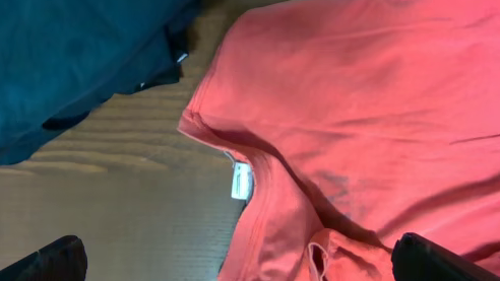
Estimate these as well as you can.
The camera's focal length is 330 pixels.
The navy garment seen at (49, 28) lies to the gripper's left.
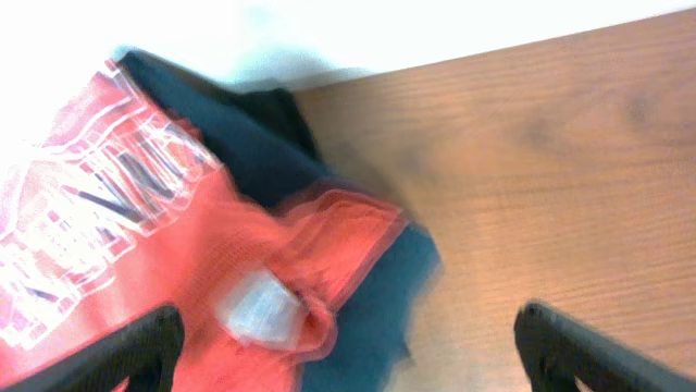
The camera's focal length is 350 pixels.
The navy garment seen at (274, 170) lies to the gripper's left.
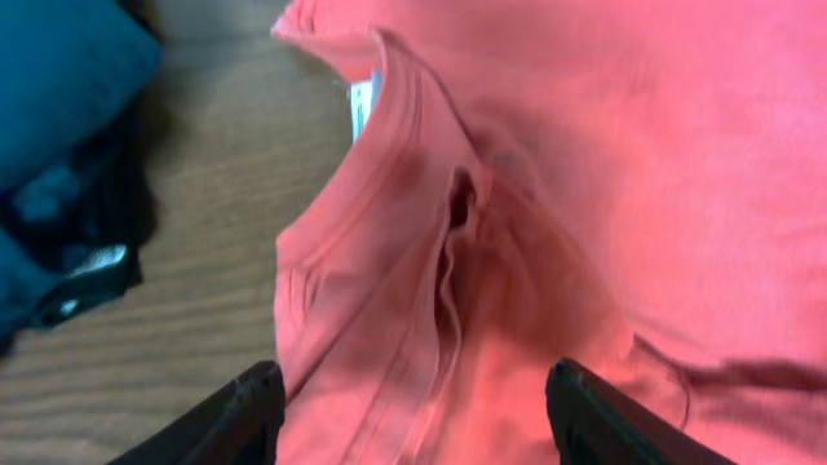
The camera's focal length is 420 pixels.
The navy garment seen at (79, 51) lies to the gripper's left.
